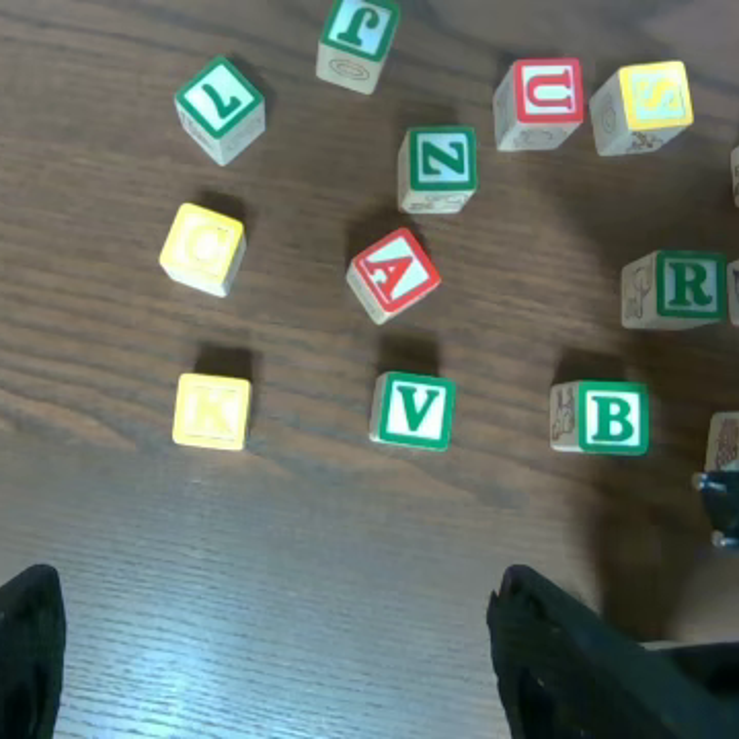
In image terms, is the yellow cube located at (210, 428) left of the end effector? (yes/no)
yes
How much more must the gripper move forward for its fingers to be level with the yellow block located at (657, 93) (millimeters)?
Something like 247 mm.
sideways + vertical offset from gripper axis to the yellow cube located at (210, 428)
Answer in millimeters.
The alignment correction needed for the yellow cube located at (210, 428) in the gripper's frame is 26 mm left and 74 mm down.
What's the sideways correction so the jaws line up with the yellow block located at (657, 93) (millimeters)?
My estimate is 172 mm right.
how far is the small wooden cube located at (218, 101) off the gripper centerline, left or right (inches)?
Roughly 0.9 in left for the small wooden cube located at (218, 101).
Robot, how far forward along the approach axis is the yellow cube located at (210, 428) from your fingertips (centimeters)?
Close to 17.2 cm.
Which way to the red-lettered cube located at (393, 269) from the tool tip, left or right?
Right.
